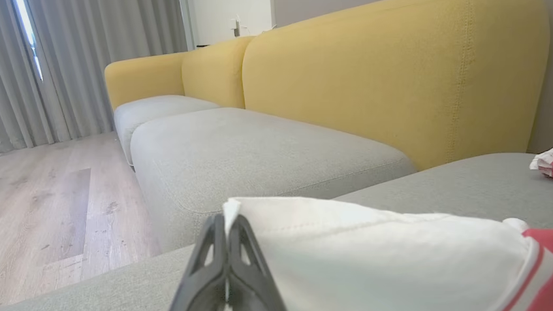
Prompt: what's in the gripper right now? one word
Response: Cloth

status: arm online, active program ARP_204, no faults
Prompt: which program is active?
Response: The active program is ARP_204.

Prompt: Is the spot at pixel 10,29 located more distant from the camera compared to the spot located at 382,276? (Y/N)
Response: Y

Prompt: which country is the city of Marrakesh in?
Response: Morocco

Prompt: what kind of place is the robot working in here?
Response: It's an indoor room with a sofa on a light wood-look floor.

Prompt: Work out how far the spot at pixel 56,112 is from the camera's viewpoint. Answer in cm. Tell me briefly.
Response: Looks like 291.6 cm.

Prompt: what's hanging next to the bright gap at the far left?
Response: A grey curtain is hanging next to the bright gap.

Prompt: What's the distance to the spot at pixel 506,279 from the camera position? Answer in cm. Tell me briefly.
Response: Depth: 13.4 cm.

